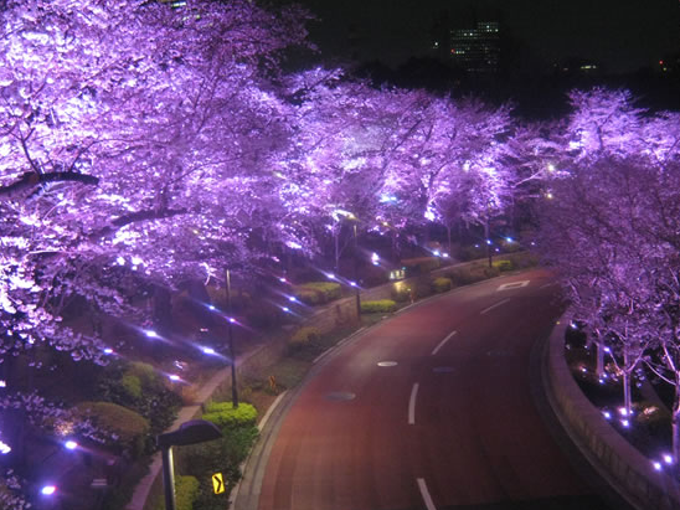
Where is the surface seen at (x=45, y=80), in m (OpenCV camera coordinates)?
(-4.58, -2.73, 9.26)

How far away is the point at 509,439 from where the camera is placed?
14314 millimetres

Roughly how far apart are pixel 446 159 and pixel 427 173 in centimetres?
151

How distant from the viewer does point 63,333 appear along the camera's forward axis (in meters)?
9.42

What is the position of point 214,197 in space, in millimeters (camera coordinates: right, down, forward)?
(-3224, -1468, 15036)

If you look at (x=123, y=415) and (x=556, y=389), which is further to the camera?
(x=556, y=389)

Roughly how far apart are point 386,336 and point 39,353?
1370 cm

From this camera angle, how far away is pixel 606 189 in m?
14.1

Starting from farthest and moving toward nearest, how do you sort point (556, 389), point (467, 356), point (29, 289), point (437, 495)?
1. point (467, 356)
2. point (556, 389)
3. point (437, 495)
4. point (29, 289)

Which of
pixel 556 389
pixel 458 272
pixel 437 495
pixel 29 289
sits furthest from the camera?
pixel 458 272

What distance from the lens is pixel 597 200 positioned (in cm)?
1404

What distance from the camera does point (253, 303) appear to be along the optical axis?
25.3 metres

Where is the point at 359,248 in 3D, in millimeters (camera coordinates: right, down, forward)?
(1336, -427, 39578)

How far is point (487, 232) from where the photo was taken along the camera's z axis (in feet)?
129

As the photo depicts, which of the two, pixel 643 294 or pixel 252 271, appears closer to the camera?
pixel 643 294

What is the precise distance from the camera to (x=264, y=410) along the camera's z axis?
1672 cm

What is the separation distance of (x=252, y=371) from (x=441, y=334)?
9563 mm

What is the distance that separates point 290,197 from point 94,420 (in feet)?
43.4

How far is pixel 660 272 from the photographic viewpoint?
11.3 m

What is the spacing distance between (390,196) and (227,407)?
2212 cm

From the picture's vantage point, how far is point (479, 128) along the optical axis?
126 feet

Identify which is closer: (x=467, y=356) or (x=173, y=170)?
(x=173, y=170)

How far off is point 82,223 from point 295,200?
1268 cm
